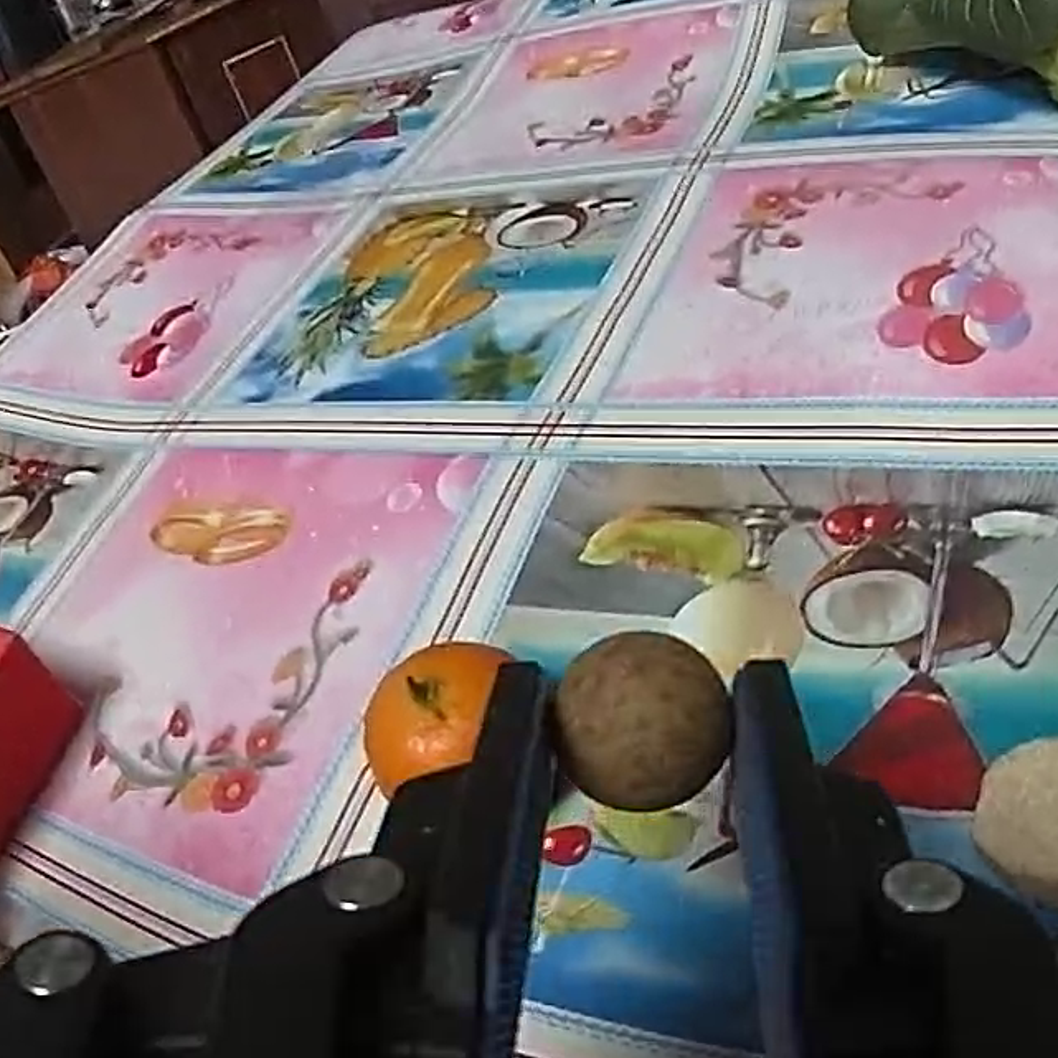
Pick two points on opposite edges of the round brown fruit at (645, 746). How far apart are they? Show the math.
Actual span ≈ 2.1 cm
Edges: (629, 630), (655, 811)
Apparent span = sqrt((655 - 629)^2 + (811 - 630)^2) = 183 px
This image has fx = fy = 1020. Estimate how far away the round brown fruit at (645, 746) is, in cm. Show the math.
Depth = focal length * actual span / apparent span = 1020 * 2.1 / 183 = 11.7 cm
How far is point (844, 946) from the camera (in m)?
0.07
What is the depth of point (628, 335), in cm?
28.4
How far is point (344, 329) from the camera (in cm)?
33.2
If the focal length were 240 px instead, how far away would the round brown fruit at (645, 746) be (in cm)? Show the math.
Depth = focal length * actual span / apparent span = 240 * 2.1 / 183 = 2.8 cm
